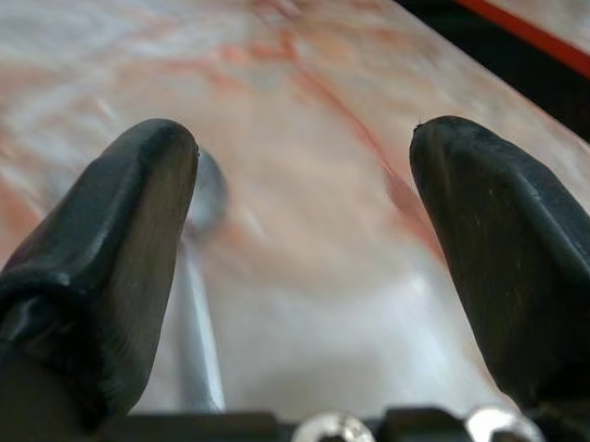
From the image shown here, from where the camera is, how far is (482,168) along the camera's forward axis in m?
0.070

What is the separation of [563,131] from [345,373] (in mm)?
259

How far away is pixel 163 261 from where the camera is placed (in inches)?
3.02

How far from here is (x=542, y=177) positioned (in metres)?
0.064

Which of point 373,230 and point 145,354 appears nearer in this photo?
point 145,354

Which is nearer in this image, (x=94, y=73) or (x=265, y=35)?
(x=94, y=73)

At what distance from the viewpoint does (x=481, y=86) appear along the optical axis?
1.184 ft

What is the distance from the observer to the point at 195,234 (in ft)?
0.667

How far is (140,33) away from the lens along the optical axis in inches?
16.83

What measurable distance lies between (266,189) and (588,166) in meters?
0.205

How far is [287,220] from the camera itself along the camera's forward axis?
0.214 m

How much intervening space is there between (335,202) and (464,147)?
15.1cm

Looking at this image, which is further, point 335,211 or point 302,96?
point 302,96

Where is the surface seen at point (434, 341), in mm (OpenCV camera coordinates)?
(52, 45, 161)

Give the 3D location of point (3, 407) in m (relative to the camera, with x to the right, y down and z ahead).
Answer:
(-0.032, 0.020, 0.048)

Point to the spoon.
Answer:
(203, 193)

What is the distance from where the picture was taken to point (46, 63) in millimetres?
360

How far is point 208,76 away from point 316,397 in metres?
0.283
